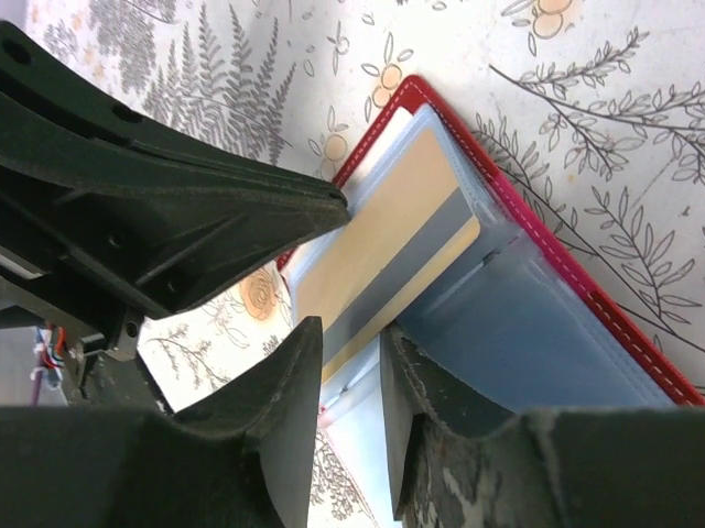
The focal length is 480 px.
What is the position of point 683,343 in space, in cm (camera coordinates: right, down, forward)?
(8.3, 2.0, 11.8)

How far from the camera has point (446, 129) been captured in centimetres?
15.7

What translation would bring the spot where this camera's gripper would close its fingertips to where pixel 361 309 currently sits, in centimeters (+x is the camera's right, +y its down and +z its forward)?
(0.4, -0.5, 0.9)

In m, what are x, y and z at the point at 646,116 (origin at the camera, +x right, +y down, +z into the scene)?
(0.076, -0.039, 0.123)

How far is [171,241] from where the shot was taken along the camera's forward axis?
17.2cm

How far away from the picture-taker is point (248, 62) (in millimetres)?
240

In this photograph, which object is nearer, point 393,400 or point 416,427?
point 416,427

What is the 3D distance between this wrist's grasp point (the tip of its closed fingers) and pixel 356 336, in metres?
0.008

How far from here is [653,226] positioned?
0.401 feet

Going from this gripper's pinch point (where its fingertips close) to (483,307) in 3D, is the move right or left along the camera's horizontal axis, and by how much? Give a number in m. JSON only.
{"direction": "right", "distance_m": 0.041}

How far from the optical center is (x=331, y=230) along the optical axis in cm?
18.1

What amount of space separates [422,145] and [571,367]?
3.22 inches

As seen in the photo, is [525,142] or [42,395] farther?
[42,395]

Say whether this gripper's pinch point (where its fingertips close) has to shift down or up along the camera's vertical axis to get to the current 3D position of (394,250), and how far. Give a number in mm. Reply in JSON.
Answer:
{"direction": "up", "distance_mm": 24}

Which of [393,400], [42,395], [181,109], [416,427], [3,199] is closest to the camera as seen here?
[416,427]

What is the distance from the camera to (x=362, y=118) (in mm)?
189

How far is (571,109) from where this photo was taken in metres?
0.14

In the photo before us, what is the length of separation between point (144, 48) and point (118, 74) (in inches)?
1.71

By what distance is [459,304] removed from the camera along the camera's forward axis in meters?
0.15

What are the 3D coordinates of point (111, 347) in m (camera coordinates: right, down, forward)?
(-0.087, 0.030, 0.171)

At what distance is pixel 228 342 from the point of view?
10.02 inches

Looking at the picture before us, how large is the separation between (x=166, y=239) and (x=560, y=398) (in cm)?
13.9

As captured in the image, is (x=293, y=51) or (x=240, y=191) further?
(x=293, y=51)

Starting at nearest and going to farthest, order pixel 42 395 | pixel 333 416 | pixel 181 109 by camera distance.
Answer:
pixel 333 416, pixel 181 109, pixel 42 395

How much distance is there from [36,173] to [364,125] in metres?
0.11

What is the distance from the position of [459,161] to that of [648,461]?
0.403 ft

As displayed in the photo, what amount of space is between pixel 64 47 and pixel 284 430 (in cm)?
48.9
